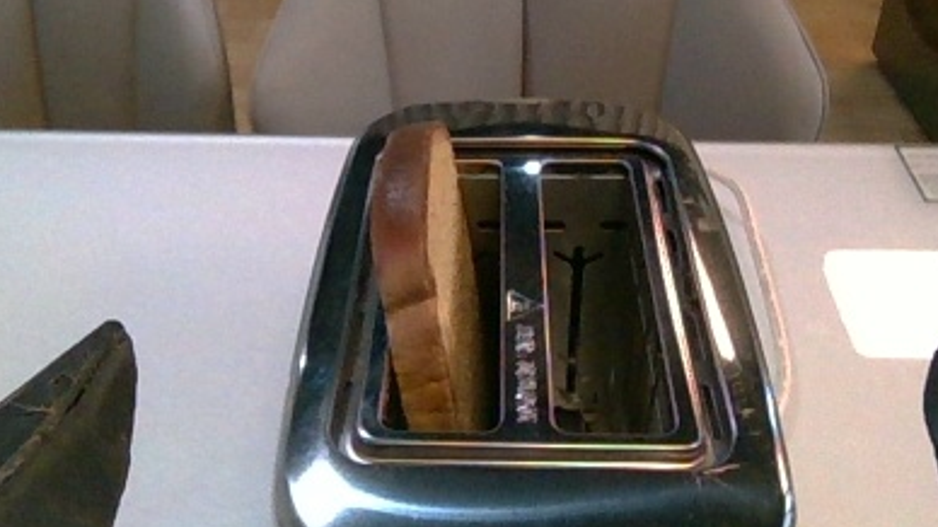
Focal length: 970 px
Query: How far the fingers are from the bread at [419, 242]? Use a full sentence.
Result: Distance from the claw tips to the bread at [419, 242] is estimated at 21.0 centimeters.
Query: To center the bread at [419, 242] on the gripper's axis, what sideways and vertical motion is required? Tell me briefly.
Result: It's 1.8 centimeters to the left and 11.2 centimeters down.
